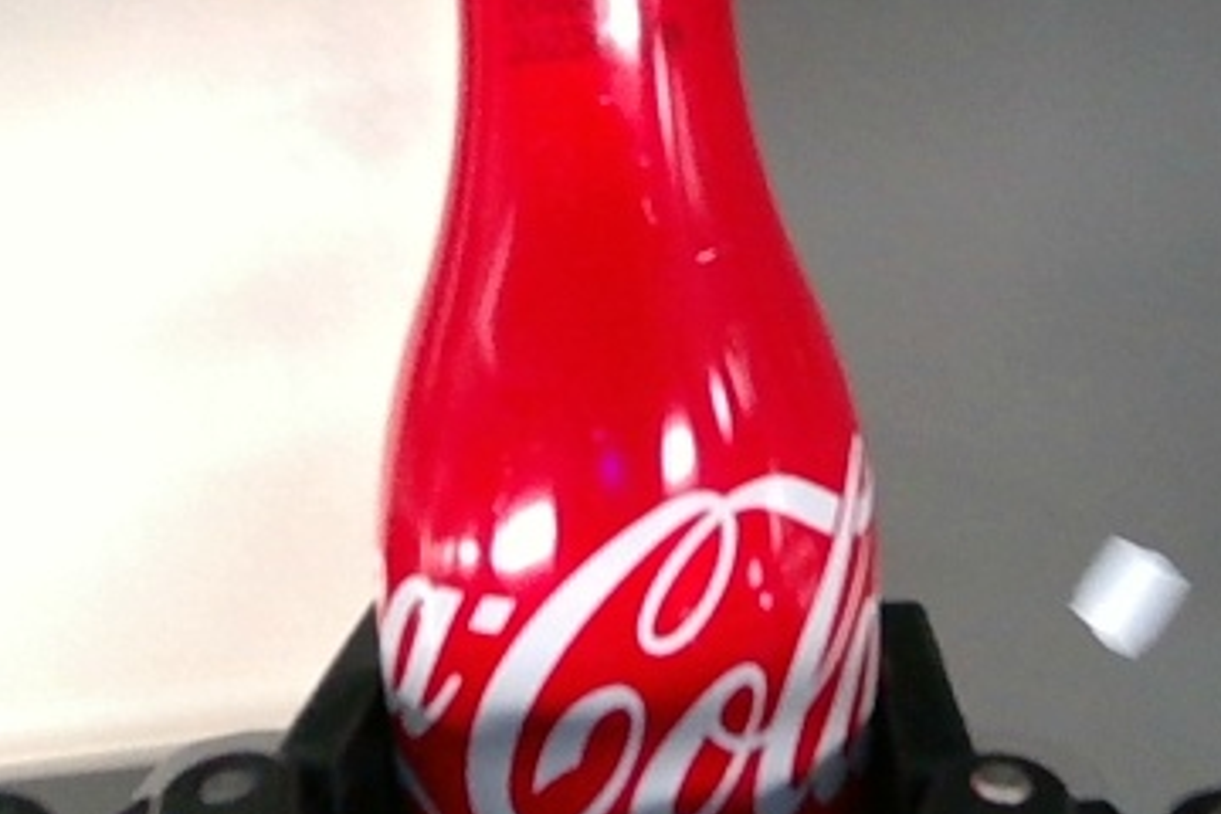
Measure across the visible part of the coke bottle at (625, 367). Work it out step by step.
Actual size ~ 4.1 cm
Edge pixels: (405, 367), (842, 367)
Size in the image = 842 - 405 = 437 px
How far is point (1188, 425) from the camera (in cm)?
37.2
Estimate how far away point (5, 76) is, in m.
0.369
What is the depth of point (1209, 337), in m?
0.368
